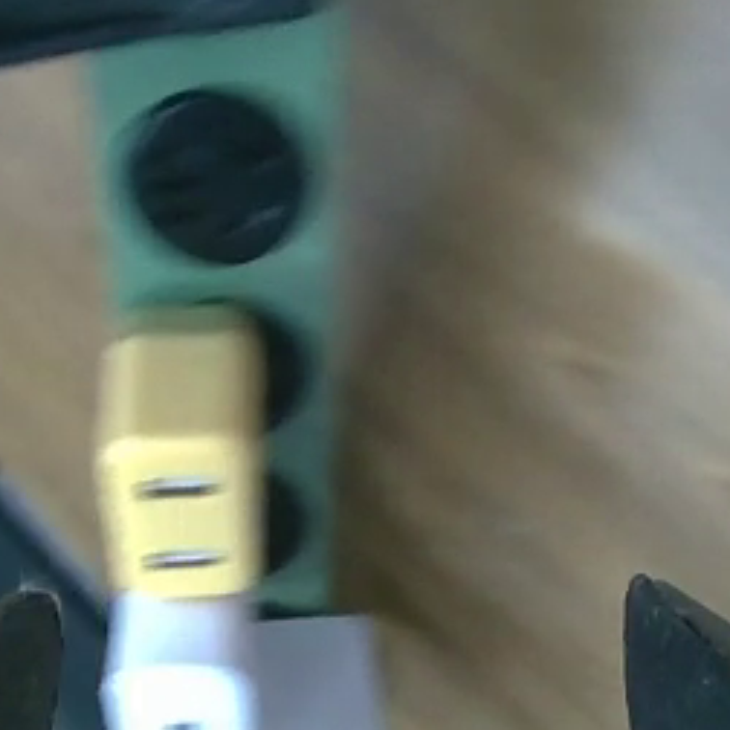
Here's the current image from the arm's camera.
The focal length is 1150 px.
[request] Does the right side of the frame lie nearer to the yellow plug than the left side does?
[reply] no
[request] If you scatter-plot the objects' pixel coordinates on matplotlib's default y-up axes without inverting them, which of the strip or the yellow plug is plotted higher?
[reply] the yellow plug
